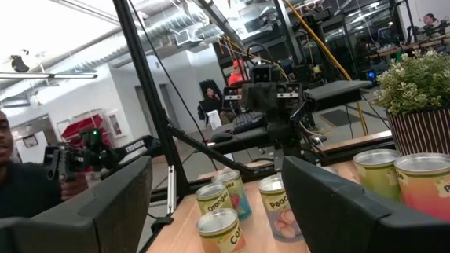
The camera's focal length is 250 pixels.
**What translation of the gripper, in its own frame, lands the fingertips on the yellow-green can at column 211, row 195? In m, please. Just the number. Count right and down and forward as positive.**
(0.017, 0.253, 0.318)

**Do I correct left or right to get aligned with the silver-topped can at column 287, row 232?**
right

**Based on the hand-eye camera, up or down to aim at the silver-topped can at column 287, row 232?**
down

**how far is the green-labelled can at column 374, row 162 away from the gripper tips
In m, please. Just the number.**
0.411

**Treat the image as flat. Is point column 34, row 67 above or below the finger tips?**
above

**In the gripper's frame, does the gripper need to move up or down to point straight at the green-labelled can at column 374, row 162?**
down

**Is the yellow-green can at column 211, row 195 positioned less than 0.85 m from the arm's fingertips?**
yes

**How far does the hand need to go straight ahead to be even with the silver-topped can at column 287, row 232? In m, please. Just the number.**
0.245

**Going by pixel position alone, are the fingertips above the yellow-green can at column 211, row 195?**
yes

